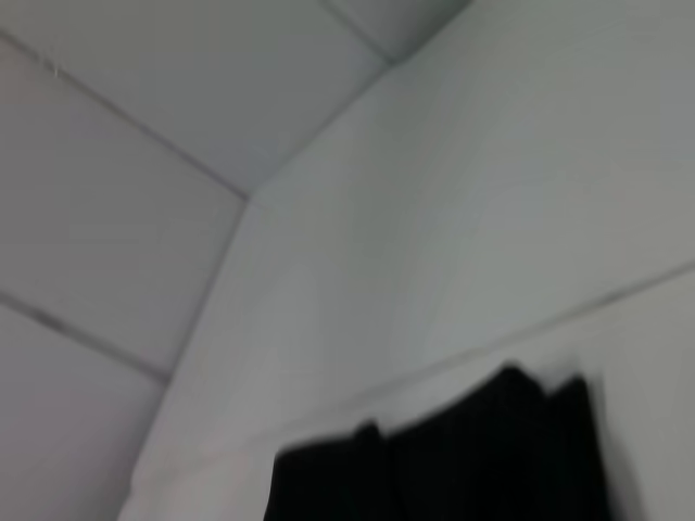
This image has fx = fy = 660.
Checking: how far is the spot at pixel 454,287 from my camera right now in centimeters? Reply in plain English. 50.7 centimetres or so.
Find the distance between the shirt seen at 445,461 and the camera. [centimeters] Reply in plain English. The depth is 39.0 centimetres.
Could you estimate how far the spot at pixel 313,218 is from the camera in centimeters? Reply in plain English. Close to 84.0 centimetres.
